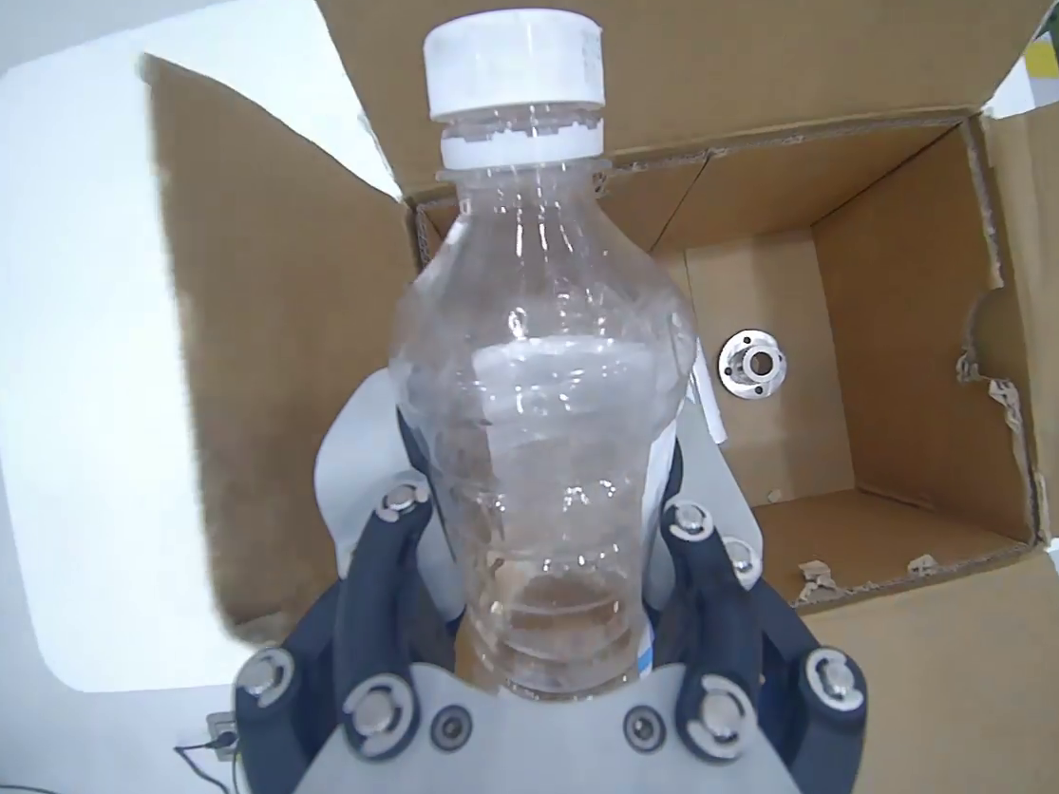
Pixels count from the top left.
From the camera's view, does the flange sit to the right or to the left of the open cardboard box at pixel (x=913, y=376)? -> left
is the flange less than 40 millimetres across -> nope
